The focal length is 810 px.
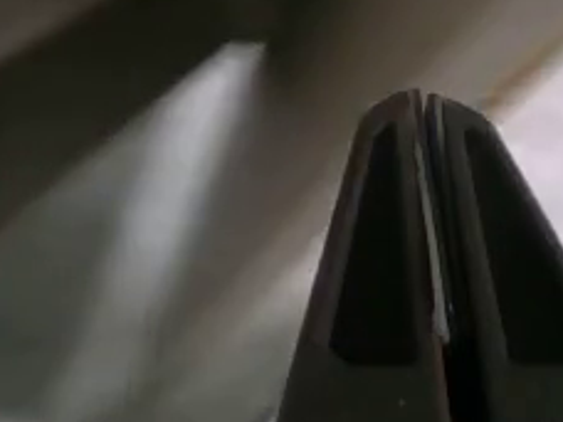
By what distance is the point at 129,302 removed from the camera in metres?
0.809

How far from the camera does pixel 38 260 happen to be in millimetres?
791

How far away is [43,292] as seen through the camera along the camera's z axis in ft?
2.560

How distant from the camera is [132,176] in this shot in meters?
0.856

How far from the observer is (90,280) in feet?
2.631

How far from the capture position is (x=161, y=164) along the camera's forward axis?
874 millimetres
